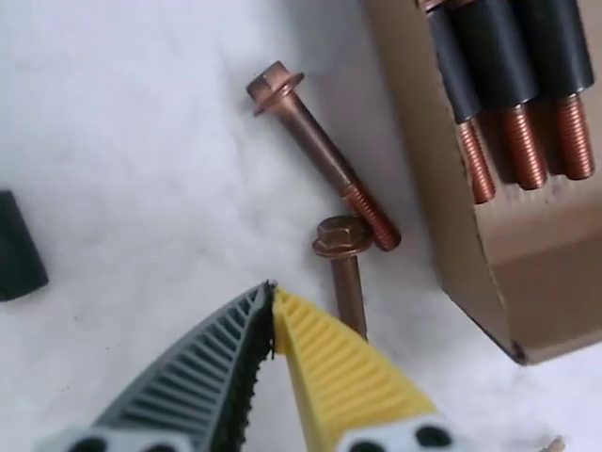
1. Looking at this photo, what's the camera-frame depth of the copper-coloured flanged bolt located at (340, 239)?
6.2 inches
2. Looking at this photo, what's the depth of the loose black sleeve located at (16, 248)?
6.0 inches
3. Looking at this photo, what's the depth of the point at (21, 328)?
6.8 inches
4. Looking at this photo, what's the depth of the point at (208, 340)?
4.0 inches
